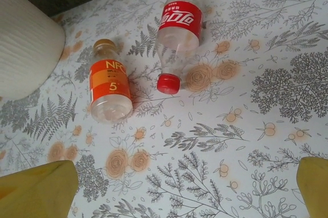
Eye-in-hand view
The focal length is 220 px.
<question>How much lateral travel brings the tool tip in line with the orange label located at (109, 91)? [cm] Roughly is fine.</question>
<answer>10 centimeters to the left</answer>
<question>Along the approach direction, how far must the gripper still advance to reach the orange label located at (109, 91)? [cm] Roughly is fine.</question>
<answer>about 21 centimeters</answer>
